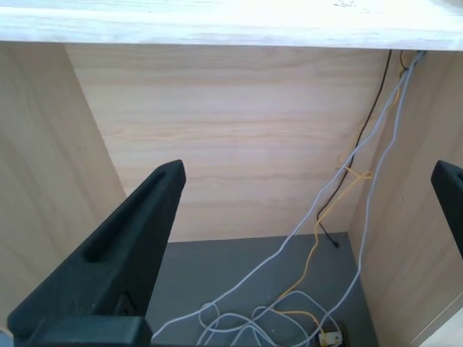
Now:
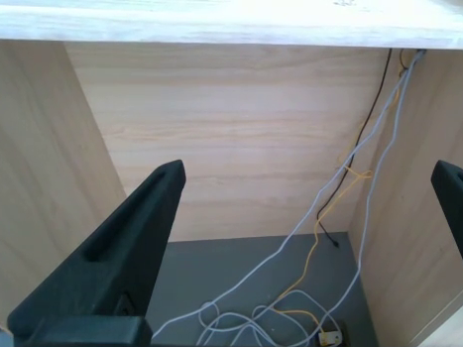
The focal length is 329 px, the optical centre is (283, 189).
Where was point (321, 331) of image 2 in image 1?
[321, 332]
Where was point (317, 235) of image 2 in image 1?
[317, 236]
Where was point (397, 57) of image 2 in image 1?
[397, 57]
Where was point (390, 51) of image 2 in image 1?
[390, 52]
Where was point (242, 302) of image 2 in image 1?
[242, 303]
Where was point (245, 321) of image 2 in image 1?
[245, 322]
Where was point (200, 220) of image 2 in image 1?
[200, 221]
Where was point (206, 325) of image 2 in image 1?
[206, 326]
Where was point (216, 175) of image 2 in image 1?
[216, 176]
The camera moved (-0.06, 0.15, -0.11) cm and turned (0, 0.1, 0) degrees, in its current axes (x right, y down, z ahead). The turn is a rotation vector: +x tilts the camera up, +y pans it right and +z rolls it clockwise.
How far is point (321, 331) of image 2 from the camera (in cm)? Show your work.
Match in image 1: (321, 332)
Lens distortion: small
Without the rotation = (321, 332) rotated by (0, -0.1, 0) degrees = (320, 332)
Disparity in x = 320 - 321 = -1 px, too small to triangulate
Depth ≈ 101.3 cm
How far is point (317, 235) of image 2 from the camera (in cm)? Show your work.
Match in image 1: (317, 236)
Lens distortion: small
Without the rotation = (317, 236) rotated by (0, -0.1, 0) degrees = (316, 236)
Disparity in x = 316 - 317 = -1 px, too small to triangulate
Depth ≈ 121.8 cm
